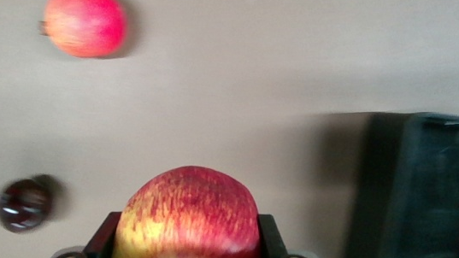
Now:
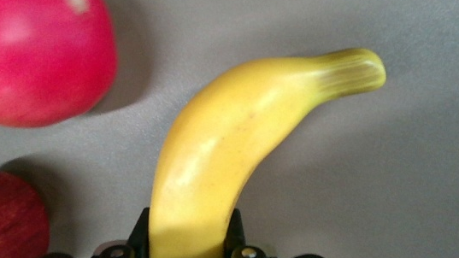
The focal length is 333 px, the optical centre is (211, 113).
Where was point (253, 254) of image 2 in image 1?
on the gripper
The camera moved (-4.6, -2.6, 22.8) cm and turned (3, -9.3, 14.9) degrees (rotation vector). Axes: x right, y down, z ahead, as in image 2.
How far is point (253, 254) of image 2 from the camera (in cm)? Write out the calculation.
In image 1: it moves with the camera, so can't triangulate
Estimated depth ≈ 11.7 cm
